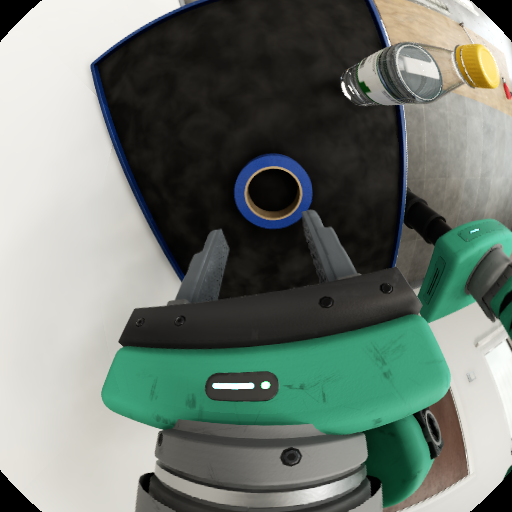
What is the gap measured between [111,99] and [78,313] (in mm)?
325

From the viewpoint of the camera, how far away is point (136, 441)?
0.16 m

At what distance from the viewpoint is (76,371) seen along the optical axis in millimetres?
133

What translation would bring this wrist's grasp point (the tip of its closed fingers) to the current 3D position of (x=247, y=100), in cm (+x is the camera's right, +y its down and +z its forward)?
(-1.7, -19.3, 6.5)

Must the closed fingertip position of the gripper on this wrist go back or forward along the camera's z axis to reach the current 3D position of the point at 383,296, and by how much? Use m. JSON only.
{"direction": "back", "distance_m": 0.099}

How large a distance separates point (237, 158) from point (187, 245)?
0.18 m

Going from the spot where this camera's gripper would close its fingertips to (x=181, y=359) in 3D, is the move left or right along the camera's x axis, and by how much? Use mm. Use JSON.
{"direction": "left", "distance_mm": 28}

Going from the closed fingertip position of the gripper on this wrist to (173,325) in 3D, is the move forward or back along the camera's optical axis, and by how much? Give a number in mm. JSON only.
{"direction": "back", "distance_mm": 86}

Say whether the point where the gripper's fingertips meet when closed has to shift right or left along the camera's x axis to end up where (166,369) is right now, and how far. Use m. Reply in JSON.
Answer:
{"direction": "left", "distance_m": 0.033}

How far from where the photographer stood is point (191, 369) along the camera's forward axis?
49 mm

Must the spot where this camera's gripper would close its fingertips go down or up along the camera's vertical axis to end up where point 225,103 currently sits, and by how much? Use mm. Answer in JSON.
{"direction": "up", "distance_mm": 191}

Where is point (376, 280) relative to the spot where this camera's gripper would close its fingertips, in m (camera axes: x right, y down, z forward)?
(0.034, 0.027, -0.093)

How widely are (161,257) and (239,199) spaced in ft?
0.64

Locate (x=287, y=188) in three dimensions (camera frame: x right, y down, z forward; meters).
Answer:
(0.048, -0.103, 0.294)

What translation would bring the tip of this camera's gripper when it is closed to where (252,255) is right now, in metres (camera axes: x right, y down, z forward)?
(-0.012, 0.018, 0.220)

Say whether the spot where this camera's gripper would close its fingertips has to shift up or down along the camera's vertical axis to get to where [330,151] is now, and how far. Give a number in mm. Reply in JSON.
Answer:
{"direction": "up", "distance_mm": 134}

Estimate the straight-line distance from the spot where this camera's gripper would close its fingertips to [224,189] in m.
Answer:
0.18

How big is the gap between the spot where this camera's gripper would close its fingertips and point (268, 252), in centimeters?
21.6

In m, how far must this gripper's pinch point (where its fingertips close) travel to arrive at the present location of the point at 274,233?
0.19

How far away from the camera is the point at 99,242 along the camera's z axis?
215mm
